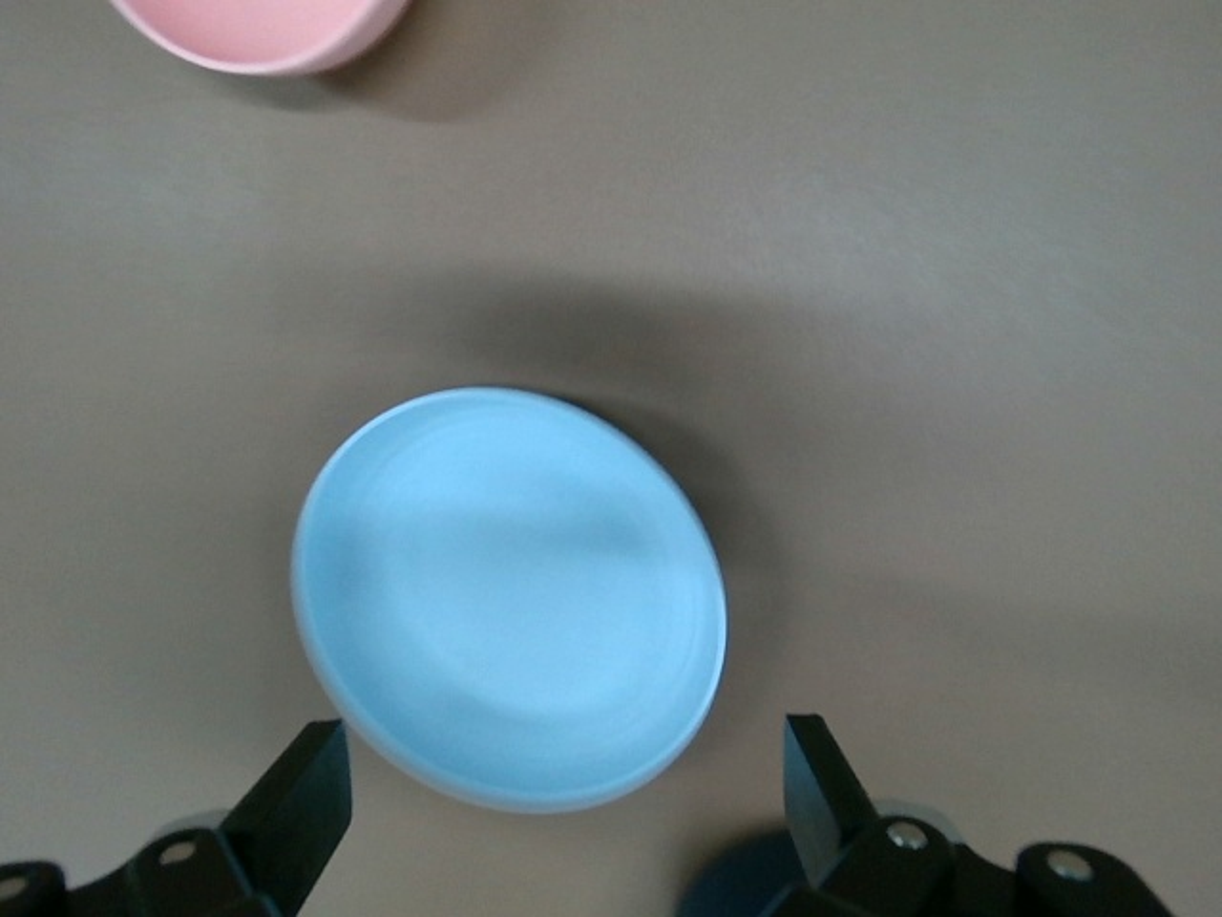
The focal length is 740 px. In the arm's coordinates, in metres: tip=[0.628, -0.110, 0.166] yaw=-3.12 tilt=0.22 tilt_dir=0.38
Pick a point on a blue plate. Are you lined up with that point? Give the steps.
Blue plate: at (510, 597)
Where the gripper would land: (666, 523)
Offset right in the picture ≈ -0.077 m
Offset up in the picture ≈ -0.041 m
Picture right, in the arm's axes = (cos(yaw), sin(yaw)) = (cos(-3.12), sin(-3.12)) = (-1.000, -0.022)
Picture up, in the arm's axes = (-sin(yaw), cos(yaw)) = (0.022, -1.000)
Move = offset right × picture right + offset up × picture up = -0.077 × (-1.000, -0.022) + (-0.041) × (0.022, -1.000) = (0.076, 0.043) m
New position = tip + move = (0.628, -0.110) + (0.076, 0.043) = (0.704, -0.067) m
Distance to move = √(0.076² + 0.043²) = 0.087 m
Lined up (within 0.02 m)? 0.087 ≥ 0.02, so no
